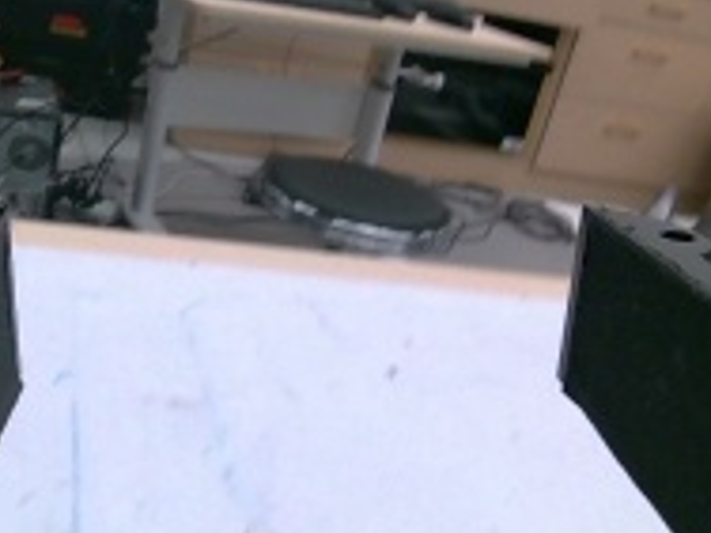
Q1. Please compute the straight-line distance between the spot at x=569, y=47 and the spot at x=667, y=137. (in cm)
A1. 58.2 centimetres.

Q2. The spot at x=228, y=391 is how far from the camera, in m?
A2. 0.343 metres.

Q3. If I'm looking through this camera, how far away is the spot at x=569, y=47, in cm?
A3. 304.5 centimetres.

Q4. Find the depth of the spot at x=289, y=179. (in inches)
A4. 53.2 inches.

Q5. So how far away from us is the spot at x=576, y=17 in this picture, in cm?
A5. 294.9 centimetres.

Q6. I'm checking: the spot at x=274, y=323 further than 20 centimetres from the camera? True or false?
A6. True.

